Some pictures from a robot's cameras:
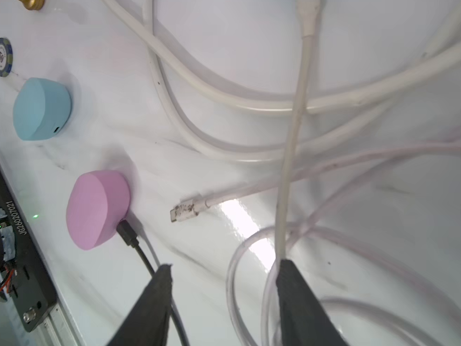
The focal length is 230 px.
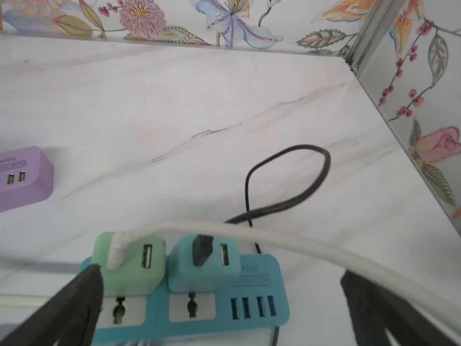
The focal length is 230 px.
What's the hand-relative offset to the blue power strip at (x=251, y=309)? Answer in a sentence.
Move 24 mm right, 85 mm down and 41 mm forward.
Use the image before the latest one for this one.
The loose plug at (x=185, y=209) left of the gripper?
Yes.
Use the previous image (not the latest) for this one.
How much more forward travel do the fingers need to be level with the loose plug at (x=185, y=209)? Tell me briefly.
59 mm.
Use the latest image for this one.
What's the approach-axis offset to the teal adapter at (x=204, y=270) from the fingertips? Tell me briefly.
Approx. 36 mm.
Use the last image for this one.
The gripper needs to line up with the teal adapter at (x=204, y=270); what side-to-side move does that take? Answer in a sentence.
It comes to 9 mm left.
